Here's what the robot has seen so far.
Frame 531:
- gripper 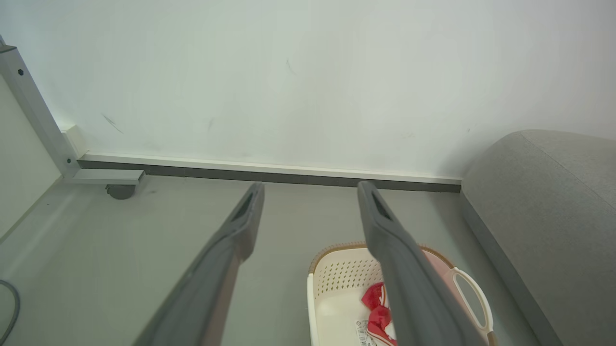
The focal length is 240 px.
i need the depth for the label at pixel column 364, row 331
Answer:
It's roughly 17.6 inches from the lens.
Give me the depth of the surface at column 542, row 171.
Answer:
The surface at column 542, row 171 sits about 18.6 inches away.
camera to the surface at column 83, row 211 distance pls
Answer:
About 22.7 inches from the camera.
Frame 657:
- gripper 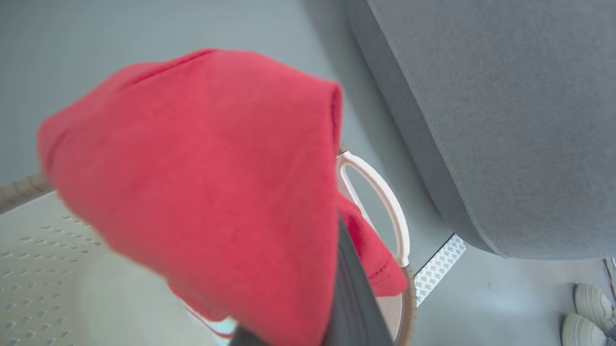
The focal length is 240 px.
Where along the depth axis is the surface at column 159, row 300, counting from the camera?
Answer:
I'd say 9.0 inches.
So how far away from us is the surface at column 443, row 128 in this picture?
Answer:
About 11.4 inches from the camera.
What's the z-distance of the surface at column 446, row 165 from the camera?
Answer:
Depth: 11.9 inches.
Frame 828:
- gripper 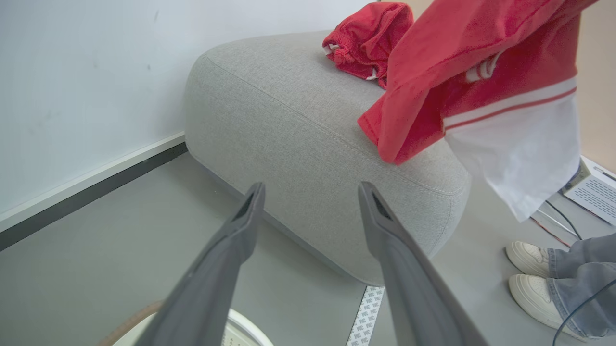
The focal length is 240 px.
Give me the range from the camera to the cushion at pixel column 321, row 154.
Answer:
Its depth is about 13.5 inches.
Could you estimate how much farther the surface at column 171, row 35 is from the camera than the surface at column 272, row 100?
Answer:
Approximately 3.2 inches.
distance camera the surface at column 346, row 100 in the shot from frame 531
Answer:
Estimated at 23.7 inches.
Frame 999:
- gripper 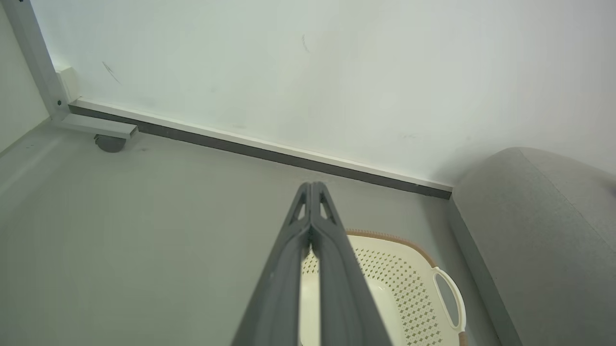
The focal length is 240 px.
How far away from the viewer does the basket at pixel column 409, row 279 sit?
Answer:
Maybe 18.8 inches.
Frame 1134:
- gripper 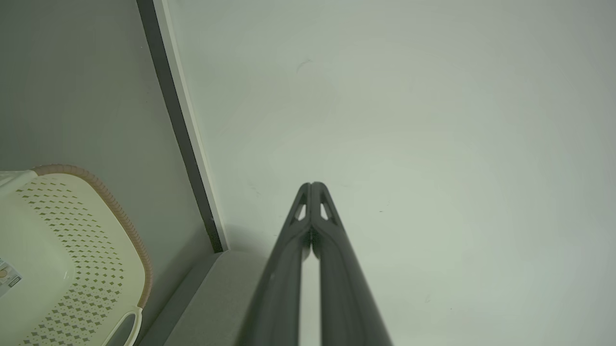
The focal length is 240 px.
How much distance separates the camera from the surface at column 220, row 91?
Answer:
Depth: 21.2 inches.
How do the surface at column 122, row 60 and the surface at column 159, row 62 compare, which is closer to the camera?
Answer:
The surface at column 122, row 60, it seems.
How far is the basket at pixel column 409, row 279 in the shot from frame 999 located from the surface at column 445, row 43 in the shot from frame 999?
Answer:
~20.6 inches
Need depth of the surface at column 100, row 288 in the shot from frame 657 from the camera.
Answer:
Roughly 8.3 inches.
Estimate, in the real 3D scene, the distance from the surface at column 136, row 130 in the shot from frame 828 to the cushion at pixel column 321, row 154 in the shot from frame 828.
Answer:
Just about 16.1 inches.
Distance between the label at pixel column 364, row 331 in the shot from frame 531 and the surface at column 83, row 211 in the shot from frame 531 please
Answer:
Roughly 28.2 inches.
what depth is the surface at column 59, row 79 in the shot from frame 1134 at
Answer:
Somewhere near 14.0 inches.
